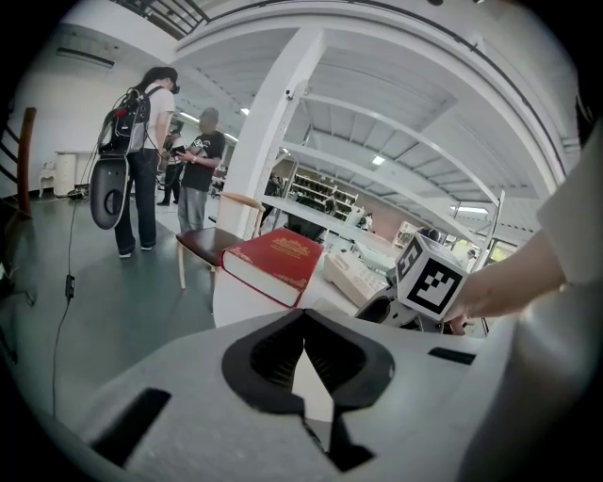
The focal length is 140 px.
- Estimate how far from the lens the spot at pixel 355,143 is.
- 1.27 metres
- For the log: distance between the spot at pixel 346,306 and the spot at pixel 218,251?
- 0.69 metres
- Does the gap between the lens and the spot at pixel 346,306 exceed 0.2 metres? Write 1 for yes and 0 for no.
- 1
